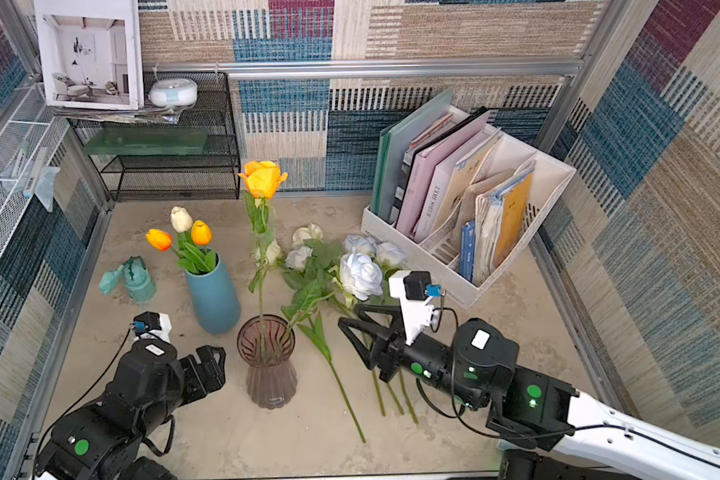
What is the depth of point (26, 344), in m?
0.91
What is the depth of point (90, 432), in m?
0.48
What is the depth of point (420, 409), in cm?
86.5
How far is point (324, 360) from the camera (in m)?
0.91
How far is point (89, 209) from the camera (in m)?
1.21
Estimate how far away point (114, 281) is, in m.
0.85
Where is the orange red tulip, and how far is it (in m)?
(162, 240), 0.743 m
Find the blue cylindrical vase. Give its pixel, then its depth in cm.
(211, 291), 81.3 cm
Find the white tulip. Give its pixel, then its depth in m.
(181, 220), 0.746 m
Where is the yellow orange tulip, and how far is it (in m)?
(201, 233), 0.722 m
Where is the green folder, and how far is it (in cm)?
(386, 186), 100.1 cm
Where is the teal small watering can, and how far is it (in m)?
(139, 284), 0.977 m
